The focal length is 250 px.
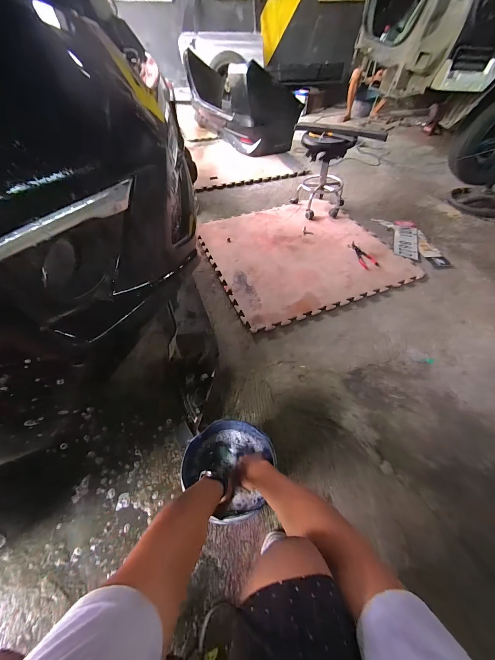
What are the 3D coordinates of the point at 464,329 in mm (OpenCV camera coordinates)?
(1021, -3, 1194)

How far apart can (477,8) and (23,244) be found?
2422 mm

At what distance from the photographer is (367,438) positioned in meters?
0.858

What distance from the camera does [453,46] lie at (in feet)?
4.893

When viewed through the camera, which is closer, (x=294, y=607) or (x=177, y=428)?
(x=294, y=607)

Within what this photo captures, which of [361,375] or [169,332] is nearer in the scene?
[361,375]

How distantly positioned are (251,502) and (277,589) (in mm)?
360

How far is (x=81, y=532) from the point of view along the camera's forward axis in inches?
29.10

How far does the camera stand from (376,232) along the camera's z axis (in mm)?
1690

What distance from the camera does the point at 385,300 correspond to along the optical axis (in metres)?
1.288

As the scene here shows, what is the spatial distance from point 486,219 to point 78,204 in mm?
2485

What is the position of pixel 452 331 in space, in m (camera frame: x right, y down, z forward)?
(1.000, 0.009, 1.238)

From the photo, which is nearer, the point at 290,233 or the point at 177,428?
the point at 177,428

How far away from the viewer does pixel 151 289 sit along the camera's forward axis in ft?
1.851

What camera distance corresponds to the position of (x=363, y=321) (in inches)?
47.52

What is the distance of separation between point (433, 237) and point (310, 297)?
3.668ft

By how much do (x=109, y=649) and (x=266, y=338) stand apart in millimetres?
961

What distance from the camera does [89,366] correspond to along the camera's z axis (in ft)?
1.700

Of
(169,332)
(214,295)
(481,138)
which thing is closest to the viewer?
(169,332)

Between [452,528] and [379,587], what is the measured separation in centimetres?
65.3

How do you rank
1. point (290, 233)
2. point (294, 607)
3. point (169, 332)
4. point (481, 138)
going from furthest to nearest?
point (481, 138), point (290, 233), point (169, 332), point (294, 607)

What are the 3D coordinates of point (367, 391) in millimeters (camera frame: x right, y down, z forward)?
(474, 241, 1004)

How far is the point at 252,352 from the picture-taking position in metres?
1.100
